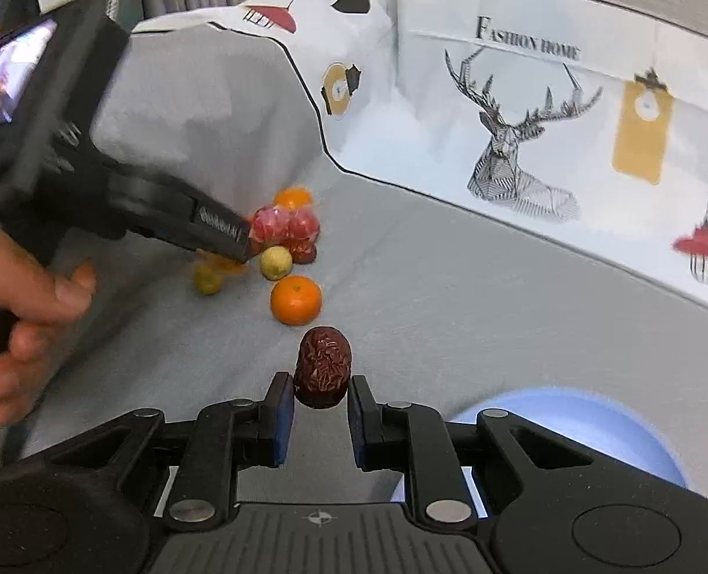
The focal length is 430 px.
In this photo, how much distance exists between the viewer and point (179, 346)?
307 millimetres

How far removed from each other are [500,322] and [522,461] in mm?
264

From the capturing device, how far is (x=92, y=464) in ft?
0.226

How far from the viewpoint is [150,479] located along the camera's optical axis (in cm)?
7.3

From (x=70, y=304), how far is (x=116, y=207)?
0.041 m

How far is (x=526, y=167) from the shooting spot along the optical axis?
442mm

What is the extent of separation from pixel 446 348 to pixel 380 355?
0.159 ft

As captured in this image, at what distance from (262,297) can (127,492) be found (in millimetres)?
286

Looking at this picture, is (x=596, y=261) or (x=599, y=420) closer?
(x=599, y=420)

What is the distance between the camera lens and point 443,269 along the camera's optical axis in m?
0.362

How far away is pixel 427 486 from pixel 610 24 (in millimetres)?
527

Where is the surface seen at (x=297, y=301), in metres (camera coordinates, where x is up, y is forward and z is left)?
(-0.010, 0.311, 0.041)

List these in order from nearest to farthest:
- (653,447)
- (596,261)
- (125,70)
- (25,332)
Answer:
(25,332)
(653,447)
(125,70)
(596,261)

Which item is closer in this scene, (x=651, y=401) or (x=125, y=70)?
(x=651, y=401)

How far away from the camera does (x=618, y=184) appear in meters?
0.397

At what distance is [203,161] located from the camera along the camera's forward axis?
33.4 cm

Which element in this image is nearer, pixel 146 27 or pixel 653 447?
pixel 653 447

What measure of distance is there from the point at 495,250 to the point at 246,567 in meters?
0.367

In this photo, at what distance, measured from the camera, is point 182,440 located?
83 mm

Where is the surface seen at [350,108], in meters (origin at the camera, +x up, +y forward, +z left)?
(0.207, 0.475, 0.002)

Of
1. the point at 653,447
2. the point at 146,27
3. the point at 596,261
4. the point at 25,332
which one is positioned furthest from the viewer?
the point at 146,27

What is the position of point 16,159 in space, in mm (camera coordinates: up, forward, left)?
(41, 103, 106)

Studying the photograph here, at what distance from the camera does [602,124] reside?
15.88 inches
